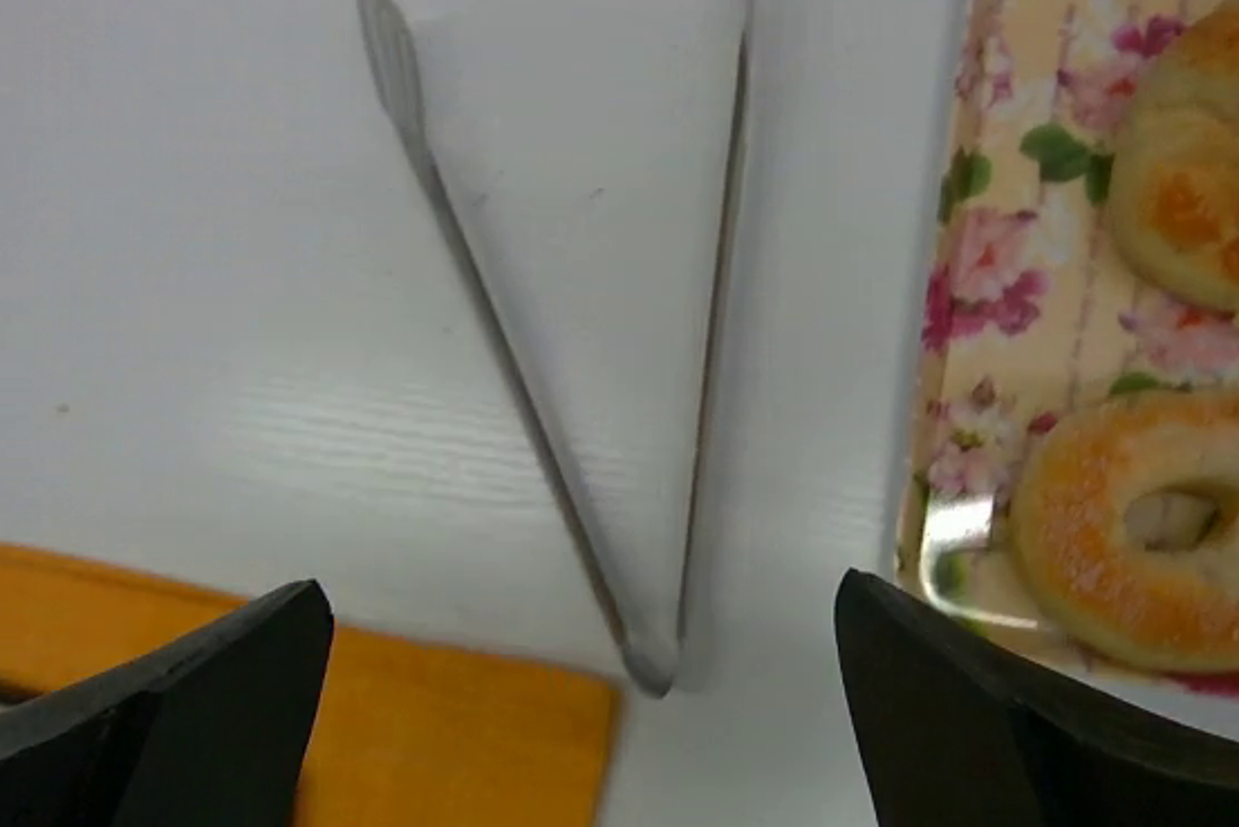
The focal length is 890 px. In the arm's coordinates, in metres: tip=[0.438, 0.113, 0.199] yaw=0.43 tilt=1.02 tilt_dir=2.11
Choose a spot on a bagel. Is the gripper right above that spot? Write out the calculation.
Bagel: at (1222, 604)
Spot straight below the gripper: (684, 597)
Gap right in the picture ≈ 0.155 m
Gap up in the picture ≈ -0.004 m
Picture right, in the arm's axes = (cos(yaw), sin(yaw)) = (cos(0.43), sin(0.43)) = (0.909, 0.417)
Picture up, in the arm's axes = (-sin(yaw), cos(yaw)) = (-0.417, 0.909)
Move = gap right × picture right + gap up × picture up = 0.155 × (0.909, 0.417) + (-0.004) × (-0.417, 0.909) = (0.143, 0.061) m
New position = tip + move = (0.438, 0.113) + (0.143, 0.061) = (0.581, 0.174) m
Length of the move = √(0.143² + 0.061²) = 0.155 m
Lined up (within 0.02 m)? 0.155 ≥ 0.02, so no
